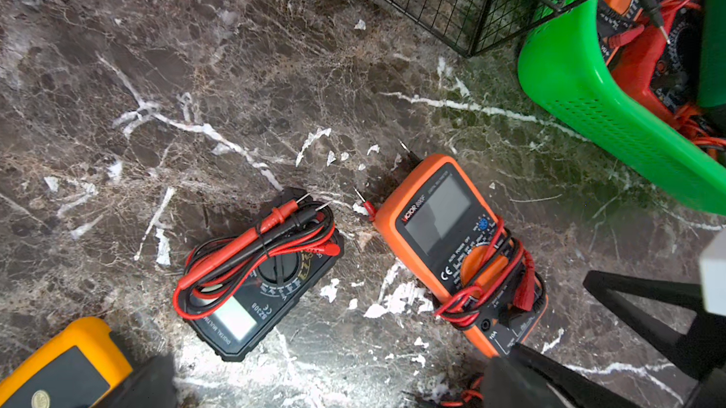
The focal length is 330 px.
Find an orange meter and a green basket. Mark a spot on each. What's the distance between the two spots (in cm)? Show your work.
Orange meter: at (441, 229), depth ≈ 25.8 cm
Green basket: at (565, 78), depth ≈ 26.4 cm
Offset in the image plane ≈ 15.2 cm
Depth offset = 26.4 - 25.8 = 0.6 cm
Straight-line distance = sqrt(offset in the image plane^2 + depth offset^2) = sqrt(15.2^2 + 0.6^2) = 15.2 cm
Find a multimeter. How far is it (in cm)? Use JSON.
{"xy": [72, 371], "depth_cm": 20.1}
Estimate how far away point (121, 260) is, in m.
0.238
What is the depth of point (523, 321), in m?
0.280
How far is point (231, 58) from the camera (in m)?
0.259
